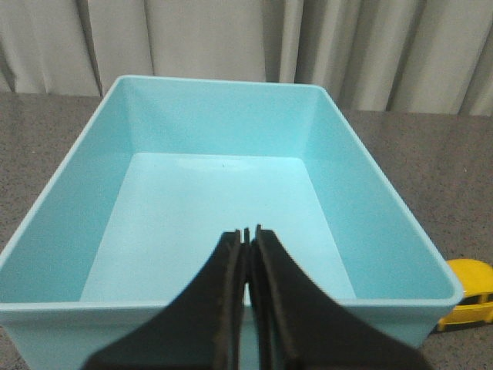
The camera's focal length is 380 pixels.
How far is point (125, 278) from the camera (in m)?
0.31
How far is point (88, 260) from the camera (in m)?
0.31
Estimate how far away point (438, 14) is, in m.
0.60
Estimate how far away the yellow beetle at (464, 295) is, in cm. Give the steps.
True size: about 4.8 cm
Opposite edges: (464, 259), (464, 323)
Apparent size = 323 - 259 = 64 px
Distance = focal length * true size / apparent size = 380 * 4.8 / 64 = 28.5 cm
